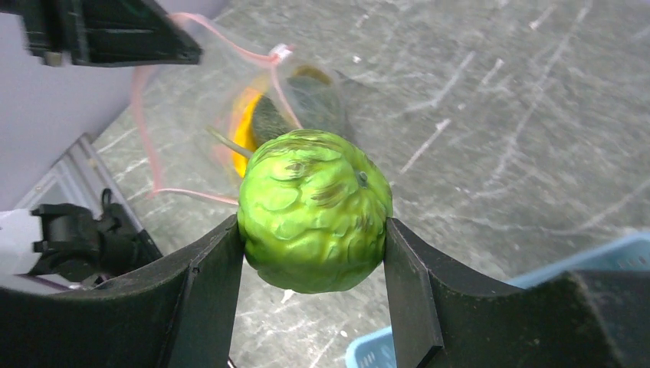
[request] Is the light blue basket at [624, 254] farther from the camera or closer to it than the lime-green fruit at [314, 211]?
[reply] farther
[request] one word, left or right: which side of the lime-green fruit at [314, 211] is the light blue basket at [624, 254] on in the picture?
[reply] right
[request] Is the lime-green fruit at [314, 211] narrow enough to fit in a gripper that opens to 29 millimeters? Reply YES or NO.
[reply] NO
